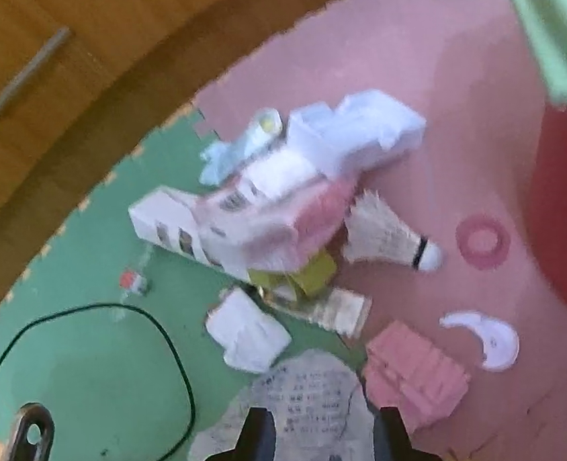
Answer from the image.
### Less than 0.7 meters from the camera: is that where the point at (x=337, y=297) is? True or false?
True

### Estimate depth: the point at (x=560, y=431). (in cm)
24.5 centimeters

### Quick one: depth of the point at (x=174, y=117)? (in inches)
22.7 inches

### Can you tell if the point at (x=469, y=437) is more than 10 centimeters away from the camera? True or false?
True

